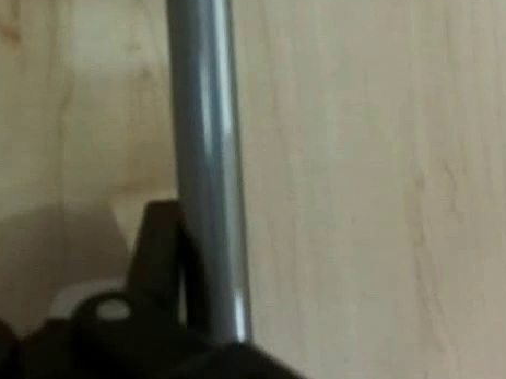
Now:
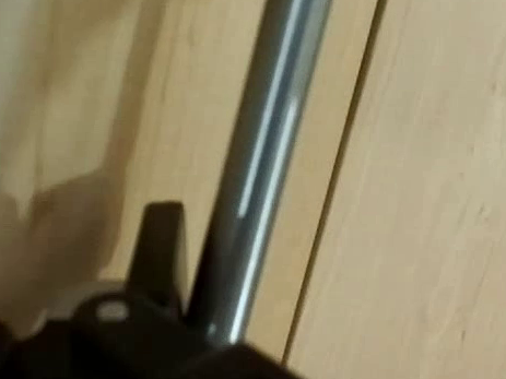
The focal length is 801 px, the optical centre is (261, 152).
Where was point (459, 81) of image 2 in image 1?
out of view
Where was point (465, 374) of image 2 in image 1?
out of view
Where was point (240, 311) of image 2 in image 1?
moved
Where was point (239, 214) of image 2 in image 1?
moved
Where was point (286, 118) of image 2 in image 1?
moved
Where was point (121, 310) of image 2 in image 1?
on the gripper
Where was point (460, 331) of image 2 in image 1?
out of view
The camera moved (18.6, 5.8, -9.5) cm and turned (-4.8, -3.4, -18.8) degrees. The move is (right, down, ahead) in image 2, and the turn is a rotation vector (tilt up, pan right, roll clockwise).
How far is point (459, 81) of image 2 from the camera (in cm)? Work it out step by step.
Same point in image 1: out of view, so can't triangulate
Depth by eye: about 52.7 cm
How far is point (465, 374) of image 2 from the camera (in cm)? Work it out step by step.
Same point in image 1: out of view, so can't triangulate
Depth by eye: about 61.3 cm
